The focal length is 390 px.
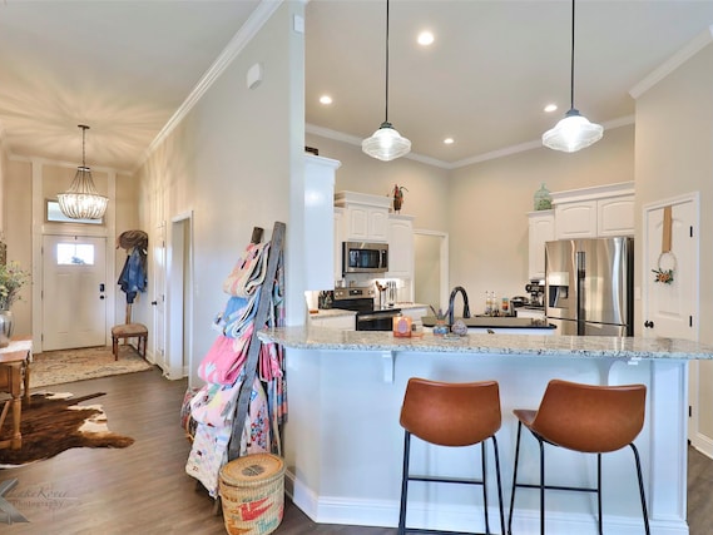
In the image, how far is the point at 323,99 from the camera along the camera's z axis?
4216 millimetres

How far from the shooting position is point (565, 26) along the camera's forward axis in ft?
9.57

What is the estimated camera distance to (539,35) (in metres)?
3.04

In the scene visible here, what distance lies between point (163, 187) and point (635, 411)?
5.56 meters

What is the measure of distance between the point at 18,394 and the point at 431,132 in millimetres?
5070

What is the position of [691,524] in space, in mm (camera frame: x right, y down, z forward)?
(1896, 1455, 2148)

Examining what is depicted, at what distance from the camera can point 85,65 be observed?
357 centimetres

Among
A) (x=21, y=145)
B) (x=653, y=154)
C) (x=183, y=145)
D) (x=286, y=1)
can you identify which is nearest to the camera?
(x=286, y=1)

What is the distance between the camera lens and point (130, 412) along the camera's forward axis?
389 cm

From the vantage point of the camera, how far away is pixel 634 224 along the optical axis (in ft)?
12.8

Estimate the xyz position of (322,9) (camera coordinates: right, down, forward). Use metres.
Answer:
(-0.23, -1.81, 2.74)

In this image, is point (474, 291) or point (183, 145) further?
point (474, 291)

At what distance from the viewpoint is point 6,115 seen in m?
4.70

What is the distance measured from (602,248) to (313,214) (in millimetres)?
3461

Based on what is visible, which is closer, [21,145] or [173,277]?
[173,277]

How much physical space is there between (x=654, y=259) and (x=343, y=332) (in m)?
3.21

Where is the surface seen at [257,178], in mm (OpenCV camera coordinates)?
(-720, -649, 2868)

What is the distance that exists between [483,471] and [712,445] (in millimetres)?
2357

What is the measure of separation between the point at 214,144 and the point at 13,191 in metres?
4.87

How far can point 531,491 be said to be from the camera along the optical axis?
6.72ft

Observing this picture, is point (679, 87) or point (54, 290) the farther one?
point (54, 290)

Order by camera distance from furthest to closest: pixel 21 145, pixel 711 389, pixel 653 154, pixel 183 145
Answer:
pixel 21 145
pixel 183 145
pixel 653 154
pixel 711 389

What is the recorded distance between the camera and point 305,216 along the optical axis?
256 cm
